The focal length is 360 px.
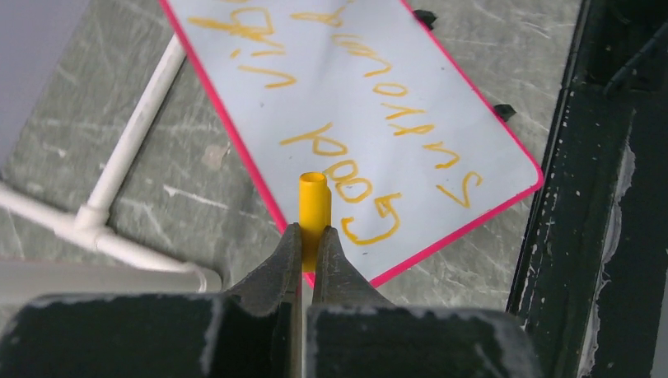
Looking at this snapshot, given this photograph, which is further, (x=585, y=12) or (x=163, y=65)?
(x=163, y=65)

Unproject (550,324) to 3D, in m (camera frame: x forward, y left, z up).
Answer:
(0.345, -0.212, -0.133)

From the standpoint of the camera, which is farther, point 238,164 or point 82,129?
point 82,129

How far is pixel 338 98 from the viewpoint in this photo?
31.2 centimetres

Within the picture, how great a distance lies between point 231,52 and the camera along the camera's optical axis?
0.296m

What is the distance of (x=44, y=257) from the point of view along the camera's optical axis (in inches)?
18.38

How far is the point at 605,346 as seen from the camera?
330mm

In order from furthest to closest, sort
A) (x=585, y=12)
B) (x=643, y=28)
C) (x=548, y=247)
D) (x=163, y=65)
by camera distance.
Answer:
(x=163, y=65) → (x=585, y=12) → (x=643, y=28) → (x=548, y=247)

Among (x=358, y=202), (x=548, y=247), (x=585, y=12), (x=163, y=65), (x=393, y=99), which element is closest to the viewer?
(x=358, y=202)

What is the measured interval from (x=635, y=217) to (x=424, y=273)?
215 mm

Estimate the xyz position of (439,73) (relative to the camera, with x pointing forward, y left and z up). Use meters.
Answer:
(0.386, -0.114, 0.125)

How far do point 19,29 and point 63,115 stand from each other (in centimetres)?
12.7

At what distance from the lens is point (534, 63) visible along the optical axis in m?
0.417

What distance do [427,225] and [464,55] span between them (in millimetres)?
263

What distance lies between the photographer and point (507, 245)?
37.2 cm

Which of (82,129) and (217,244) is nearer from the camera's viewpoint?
(217,244)

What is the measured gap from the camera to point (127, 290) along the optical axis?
10.44 inches

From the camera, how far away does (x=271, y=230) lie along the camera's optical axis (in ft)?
1.384

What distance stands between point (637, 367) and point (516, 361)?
1.369 feet

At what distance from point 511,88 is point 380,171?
235mm

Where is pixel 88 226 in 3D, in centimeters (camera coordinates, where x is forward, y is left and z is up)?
(43.3, 30.4, -4.7)

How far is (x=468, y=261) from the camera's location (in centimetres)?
37.5

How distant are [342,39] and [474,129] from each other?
0.161 metres
